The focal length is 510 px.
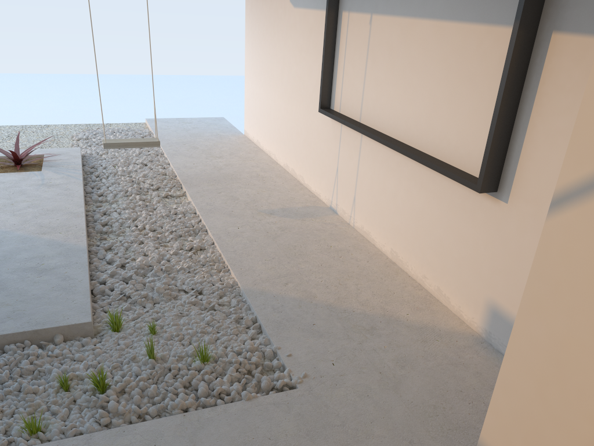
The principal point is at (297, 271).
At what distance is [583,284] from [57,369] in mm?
2134

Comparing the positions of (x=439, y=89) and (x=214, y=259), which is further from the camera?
(x=214, y=259)

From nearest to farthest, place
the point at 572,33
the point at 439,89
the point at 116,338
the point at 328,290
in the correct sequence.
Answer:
the point at 572,33 < the point at 116,338 < the point at 439,89 < the point at 328,290

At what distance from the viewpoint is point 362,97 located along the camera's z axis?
11.6ft

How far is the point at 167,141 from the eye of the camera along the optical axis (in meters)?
5.92

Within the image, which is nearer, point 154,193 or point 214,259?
point 214,259

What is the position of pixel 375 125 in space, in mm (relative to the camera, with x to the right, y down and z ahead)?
(526, -977, 3425)

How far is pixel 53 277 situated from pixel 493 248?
2.39 metres

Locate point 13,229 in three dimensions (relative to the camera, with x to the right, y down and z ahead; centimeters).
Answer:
(-190, -28, 343)

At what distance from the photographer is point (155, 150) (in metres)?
5.62

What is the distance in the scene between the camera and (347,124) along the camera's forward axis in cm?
361

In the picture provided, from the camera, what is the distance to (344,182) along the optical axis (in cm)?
399

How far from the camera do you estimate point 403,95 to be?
10.1 ft

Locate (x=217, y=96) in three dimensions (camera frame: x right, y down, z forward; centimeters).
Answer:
(-197, -434, 1273)

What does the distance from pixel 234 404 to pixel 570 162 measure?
157 cm

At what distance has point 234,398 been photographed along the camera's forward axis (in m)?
2.22

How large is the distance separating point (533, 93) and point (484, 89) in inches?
11.3

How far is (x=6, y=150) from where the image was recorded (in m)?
5.02

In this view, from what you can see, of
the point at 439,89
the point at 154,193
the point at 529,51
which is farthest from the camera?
the point at 154,193

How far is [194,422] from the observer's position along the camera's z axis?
6.76ft

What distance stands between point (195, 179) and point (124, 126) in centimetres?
255

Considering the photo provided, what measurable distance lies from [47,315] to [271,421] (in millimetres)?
1299

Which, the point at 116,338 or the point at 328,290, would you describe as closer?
the point at 116,338
